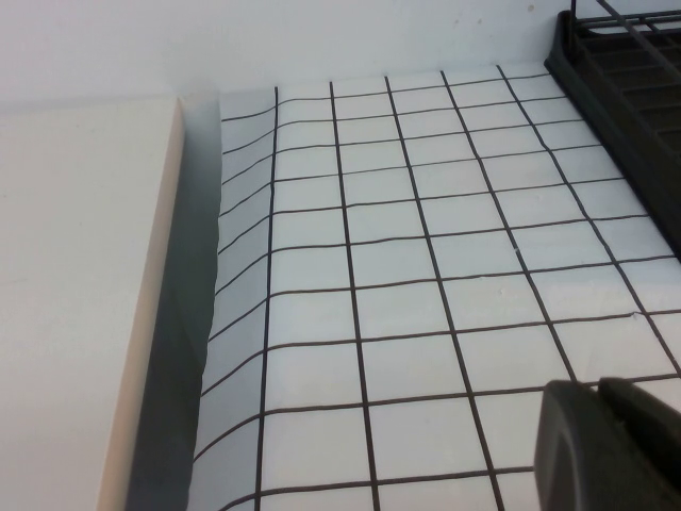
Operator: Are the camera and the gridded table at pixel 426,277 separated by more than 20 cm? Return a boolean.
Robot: true
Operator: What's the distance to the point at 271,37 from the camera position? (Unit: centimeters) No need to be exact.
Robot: 56
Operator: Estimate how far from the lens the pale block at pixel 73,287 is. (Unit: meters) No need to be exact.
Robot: 0.40
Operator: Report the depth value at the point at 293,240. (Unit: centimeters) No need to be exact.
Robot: 42
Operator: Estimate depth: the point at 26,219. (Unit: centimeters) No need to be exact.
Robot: 46
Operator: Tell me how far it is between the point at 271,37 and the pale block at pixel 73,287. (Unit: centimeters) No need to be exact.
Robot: 29
